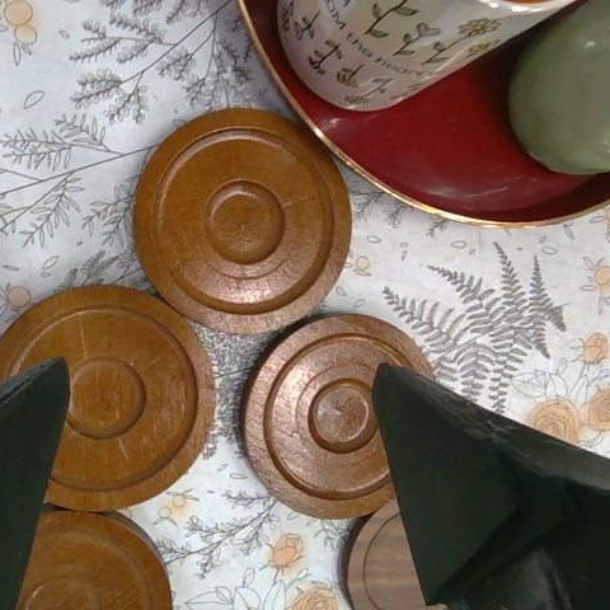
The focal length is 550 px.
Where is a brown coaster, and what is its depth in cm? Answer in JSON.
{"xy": [240, 202], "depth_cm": 27.1}
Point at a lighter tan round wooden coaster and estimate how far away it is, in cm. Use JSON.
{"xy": [94, 571], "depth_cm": 26.8}
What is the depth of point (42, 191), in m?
0.257
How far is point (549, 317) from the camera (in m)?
0.319
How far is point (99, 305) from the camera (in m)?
0.257
